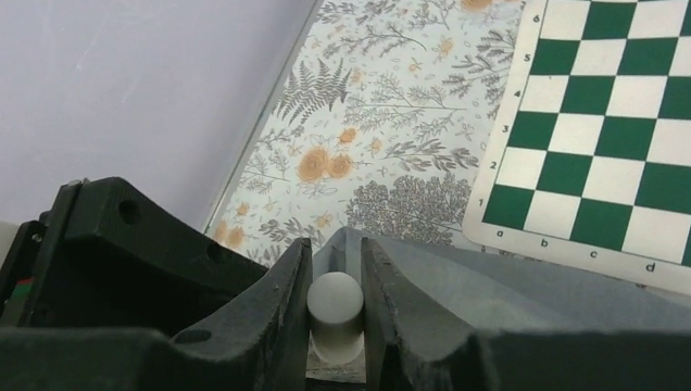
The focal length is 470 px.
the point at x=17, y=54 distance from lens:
19.7 inches
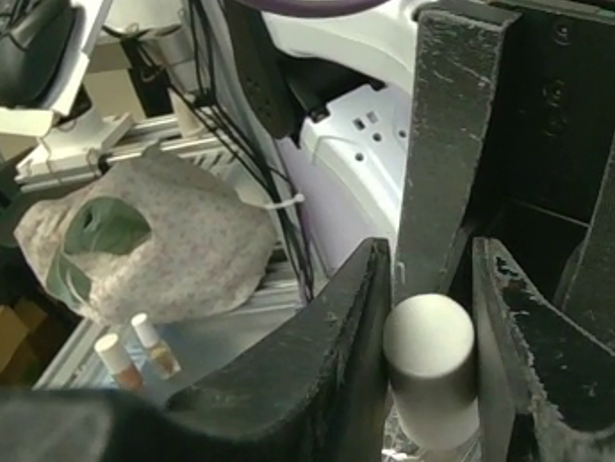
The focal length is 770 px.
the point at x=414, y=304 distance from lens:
5.2 inches
